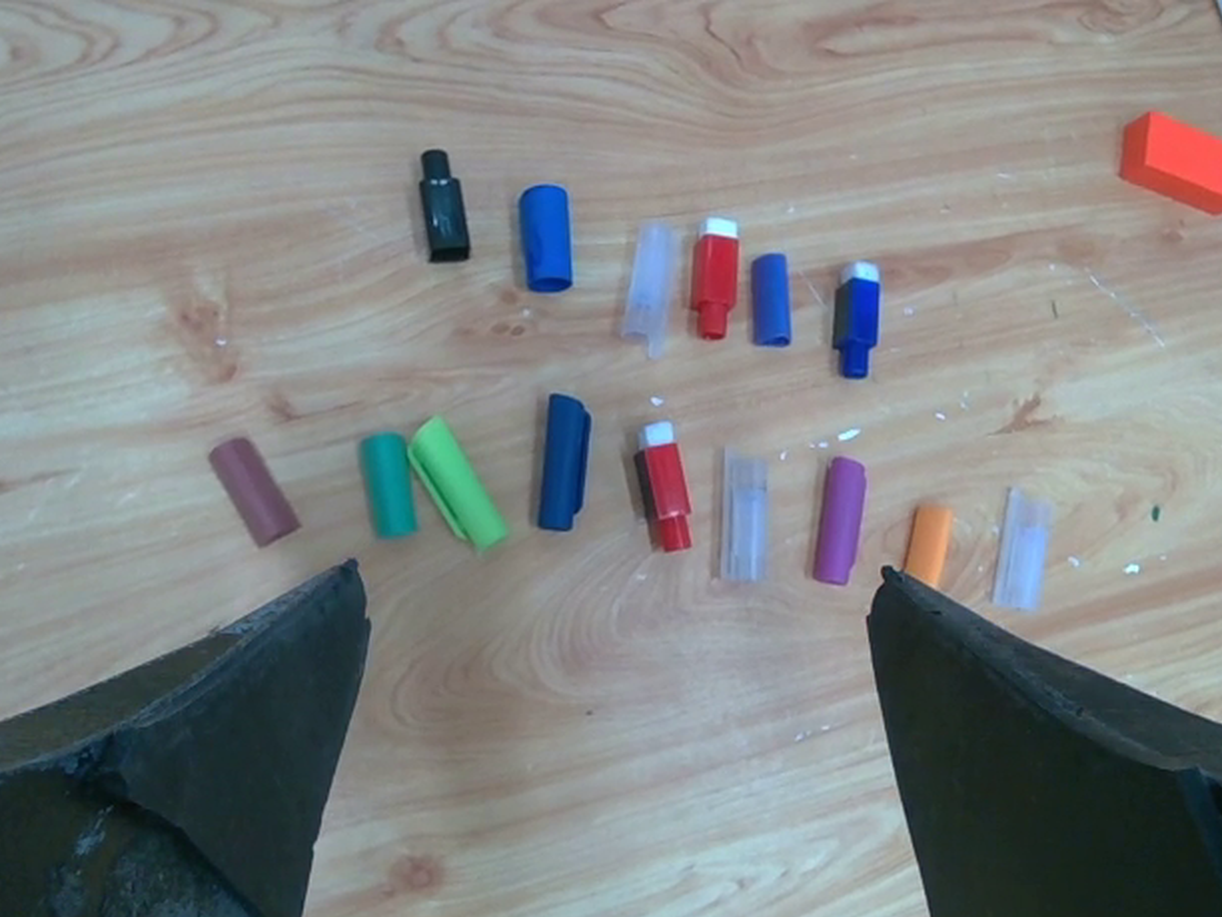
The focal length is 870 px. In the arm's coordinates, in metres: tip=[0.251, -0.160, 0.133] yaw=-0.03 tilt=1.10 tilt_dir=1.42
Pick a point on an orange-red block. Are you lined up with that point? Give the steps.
Orange-red block: at (1187, 164)
Spot straight below the gripper: (529, 619)
Gap right in the image ~ 0.257 m
Gap up in the image ~ 0.184 m
Image right, in the arm's axes = (cos(yaw), sin(yaw)) = (cos(-0.03), sin(-0.03)) = (1.000, -0.030)
Image up, in the arm's axes = (-sin(yaw), cos(yaw)) = (0.030, 1.000)
Move = gap right * image right + gap up * image up = 0.257 * (1.000, -0.030) + 0.184 * (0.030, 1.000) = (0.263, 0.176) m
Goal = tip + move = (0.251, -0.160) + (0.263, 0.176) = (0.514, 0.016) m
Length of the move = sqrt(0.263**2 + 0.176**2) = 0.316 m
Lined up (within 0.02 m)? 0.316 >= 0.02, so no
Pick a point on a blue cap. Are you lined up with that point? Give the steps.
Blue cap: at (546, 214)
Spot straight below the gripper: (529, 619)
Gap right in the image ~ -0.001 m
Gap up in the image ~ 0.125 m
Image right, in the arm's axes = (cos(yaw), sin(yaw)) = (cos(-0.03), sin(-0.03)) = (1.000, -0.030)
Image up, in the arm's axes = (-sin(yaw), cos(yaw)) = (0.030, 1.000)
Move = gap right * image right + gap up * image up = -0.001 * (1.000, -0.030) + 0.125 * (0.030, 1.000) = (0.003, 0.125) m
Goal = tip + move = (0.251, -0.160) + (0.003, 0.125) = (0.254, -0.035) m
Length of the move = sqrt(0.003**2 + 0.125**2) = 0.125 m
Lined up (within 0.02 m)? 0.125 >= 0.02, so no
